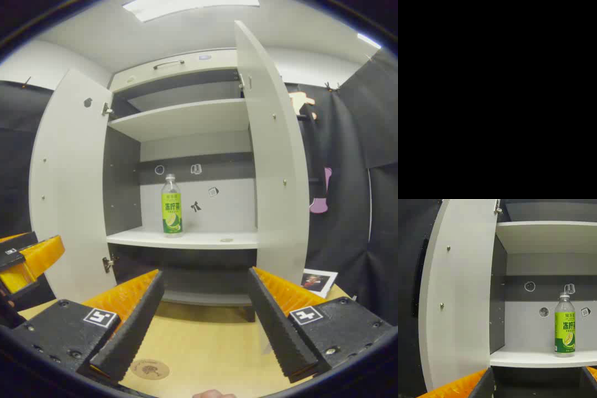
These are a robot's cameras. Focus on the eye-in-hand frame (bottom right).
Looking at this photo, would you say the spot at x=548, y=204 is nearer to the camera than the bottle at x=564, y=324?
nope

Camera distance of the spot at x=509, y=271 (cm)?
Somewhere near 69.6 centimetres.

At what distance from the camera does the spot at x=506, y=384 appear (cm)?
64.3 centimetres from the camera.

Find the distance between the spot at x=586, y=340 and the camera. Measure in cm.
60.8 centimetres or so.

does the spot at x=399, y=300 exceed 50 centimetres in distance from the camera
yep

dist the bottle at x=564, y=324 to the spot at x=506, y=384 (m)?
Approximately 0.407 metres.

